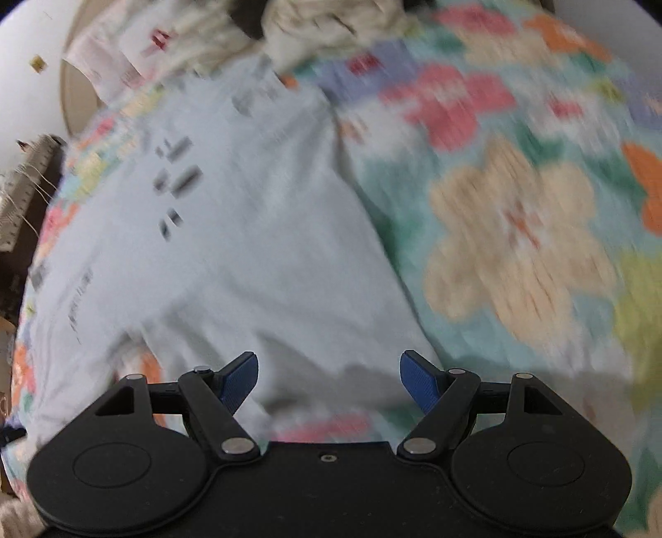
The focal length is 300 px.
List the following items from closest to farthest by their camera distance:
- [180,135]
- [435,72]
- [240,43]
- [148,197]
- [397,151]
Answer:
[397,151] → [435,72] → [148,197] → [180,135] → [240,43]

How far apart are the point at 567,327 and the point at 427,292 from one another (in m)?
0.100

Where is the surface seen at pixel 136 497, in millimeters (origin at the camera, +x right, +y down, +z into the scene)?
(-33, 36, 36)

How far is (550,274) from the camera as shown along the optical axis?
17.0 centimetres

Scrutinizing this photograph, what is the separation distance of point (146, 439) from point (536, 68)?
0.469m

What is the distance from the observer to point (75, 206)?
0.554m

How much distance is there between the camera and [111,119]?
0.723 m

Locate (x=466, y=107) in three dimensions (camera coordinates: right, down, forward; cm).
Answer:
(13.5, -17.7, 24.1)

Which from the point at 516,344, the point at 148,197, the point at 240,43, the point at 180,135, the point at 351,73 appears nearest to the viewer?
the point at 516,344

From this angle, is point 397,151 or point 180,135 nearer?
point 397,151

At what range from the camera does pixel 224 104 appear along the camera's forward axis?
1.317 ft

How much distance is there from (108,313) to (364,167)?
0.315 m

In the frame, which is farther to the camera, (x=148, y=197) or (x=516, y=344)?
(x=148, y=197)

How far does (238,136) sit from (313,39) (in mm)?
229

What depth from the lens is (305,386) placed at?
190mm

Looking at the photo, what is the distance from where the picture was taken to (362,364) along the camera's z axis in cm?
18.7

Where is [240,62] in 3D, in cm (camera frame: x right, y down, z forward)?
(-18.5, -47.5, 49.7)

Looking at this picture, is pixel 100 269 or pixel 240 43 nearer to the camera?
pixel 100 269

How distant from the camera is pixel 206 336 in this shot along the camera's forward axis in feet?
0.735

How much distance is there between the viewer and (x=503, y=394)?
0.270ft

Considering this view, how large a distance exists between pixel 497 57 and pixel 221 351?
1.529ft

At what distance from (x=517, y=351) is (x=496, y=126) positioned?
7.83 inches

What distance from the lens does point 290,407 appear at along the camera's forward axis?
18.6 centimetres
